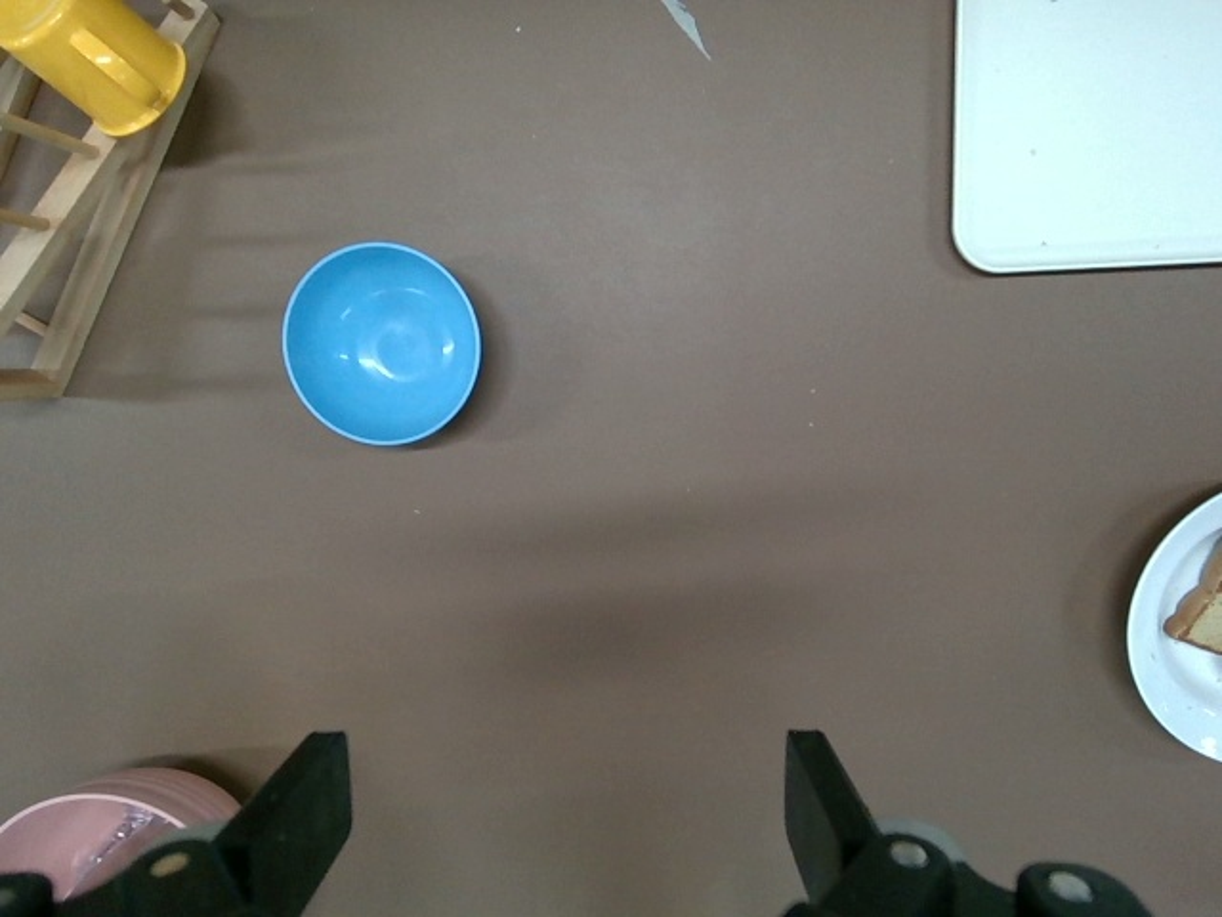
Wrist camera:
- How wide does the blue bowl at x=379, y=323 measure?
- 13.1 centimeters
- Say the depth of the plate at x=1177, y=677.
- 54.9 centimeters
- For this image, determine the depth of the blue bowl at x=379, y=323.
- 52.9 centimeters
